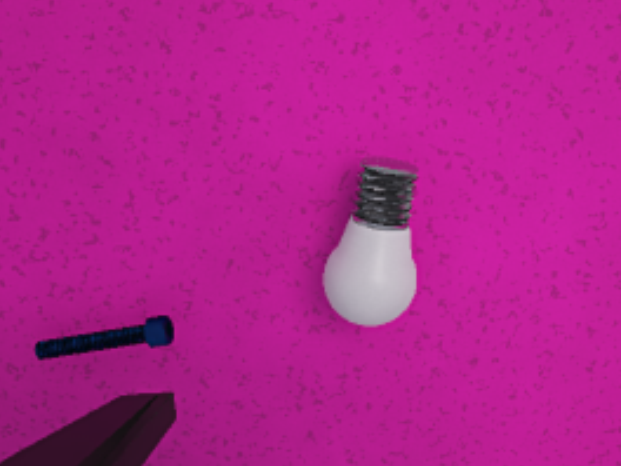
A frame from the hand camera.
### Could you estimate how far the bolt at (x=109, y=340) is from the camera? No need to be exact.
17 centimetres

### Length of the straight line joining the bolt at (x=109, y=340) and the bulb at (x=375, y=245)? No need to be exact.
7 centimetres

### I'd like the distance from the camera to point (x=128, y=349). No need to be exact.
18 centimetres

### Camera-to-bulb at (x=375, y=245) range? No need to be exact.
14 centimetres

